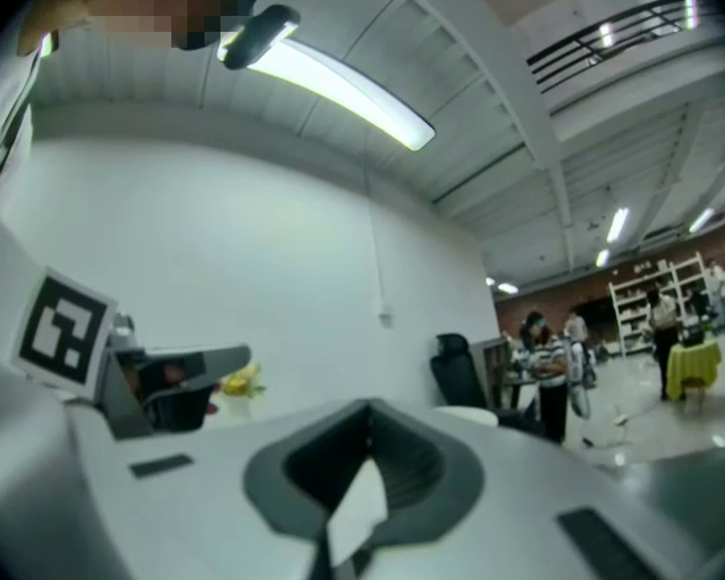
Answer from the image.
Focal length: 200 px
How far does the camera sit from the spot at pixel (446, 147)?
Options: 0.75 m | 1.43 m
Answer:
1.43 m
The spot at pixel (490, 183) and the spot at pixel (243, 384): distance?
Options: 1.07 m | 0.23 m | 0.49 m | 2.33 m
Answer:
2.33 m
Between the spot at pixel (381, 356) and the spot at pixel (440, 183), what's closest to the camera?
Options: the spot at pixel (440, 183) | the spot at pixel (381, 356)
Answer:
the spot at pixel (381, 356)
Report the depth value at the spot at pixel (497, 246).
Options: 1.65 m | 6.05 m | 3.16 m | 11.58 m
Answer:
3.16 m
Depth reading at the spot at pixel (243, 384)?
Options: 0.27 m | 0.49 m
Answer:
0.49 m
